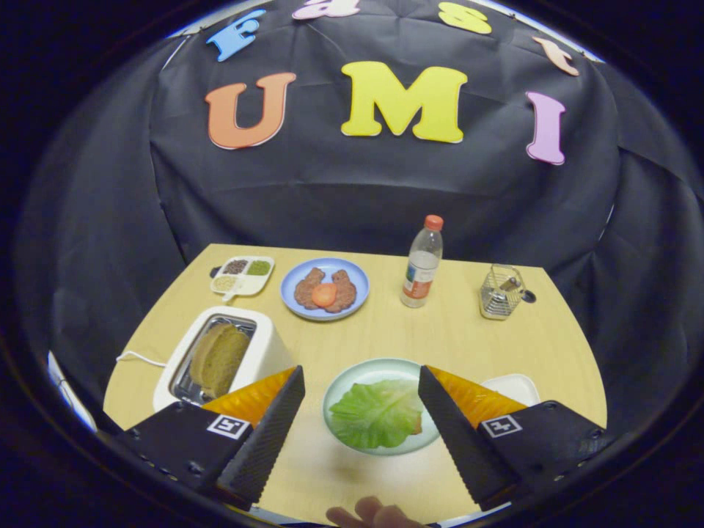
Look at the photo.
the white tray located at column 516, row 385 depth from viewpoint: 0.30 metres.
the pale green plate located at column 358, row 370 camera range: 0.36 metres.
real distance the pale green plate located at column 358, row 370 to the bottle located at column 421, row 264: 0.25 metres.
measured depth of the bottle located at column 421, row 264: 0.44 metres.
depth to the table located at column 447, row 337: 0.43 metres.
the green lettuce leaf located at column 377, row 415 depth: 0.28 metres.
the white toaster located at column 267, row 350 observed depth: 0.24 metres.
the green lettuce leaf located at column 377, row 415 / the white toaster located at column 267, row 350 distance: 0.20 metres.
